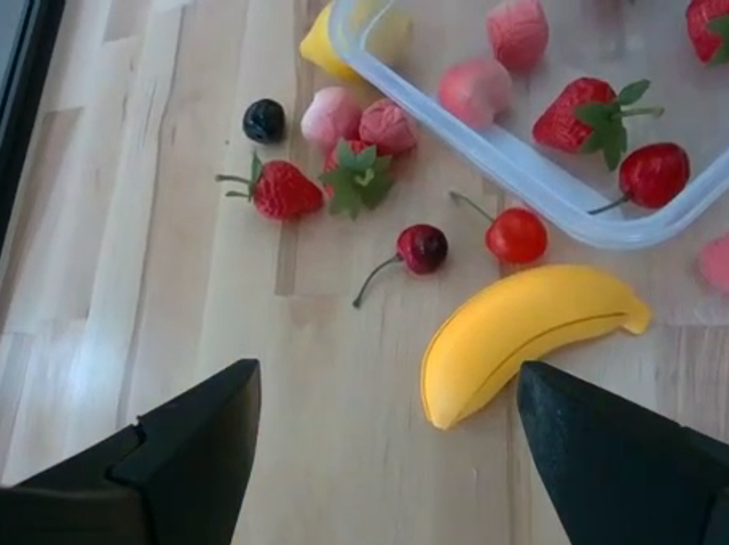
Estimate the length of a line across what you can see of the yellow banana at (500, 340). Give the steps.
Physical size ~ 8.7 cm
Edge pixels: (419, 380), (621, 281)
Size in the image = sqrt((621 - 419)**2 + (380 - 281)**2) = 225 px
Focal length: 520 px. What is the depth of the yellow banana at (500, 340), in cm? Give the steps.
Distance = focal length * physical size / size in the image = 520 * 8.7 / 225 = 20.1 cm
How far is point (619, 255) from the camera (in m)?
0.22
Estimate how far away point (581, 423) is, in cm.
8.2
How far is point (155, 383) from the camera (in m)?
0.29
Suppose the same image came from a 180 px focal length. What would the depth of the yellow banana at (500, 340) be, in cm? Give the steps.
Distance = focal length * physical size / size in the image = 180 * 8.7 / 225 = 7.0 cm
